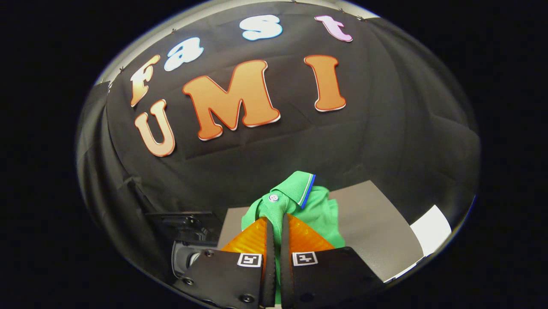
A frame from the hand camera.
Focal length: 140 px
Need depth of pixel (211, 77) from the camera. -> 44.5 cm
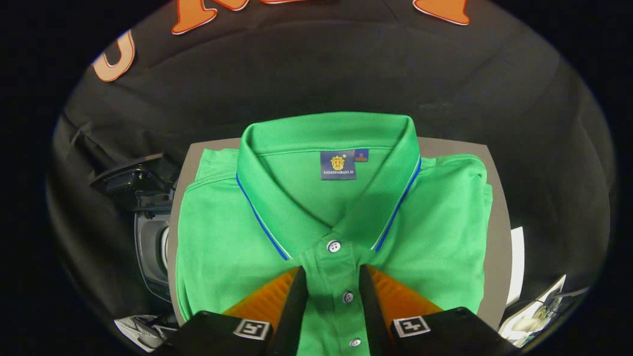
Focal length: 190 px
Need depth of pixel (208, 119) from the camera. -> 57.1 cm
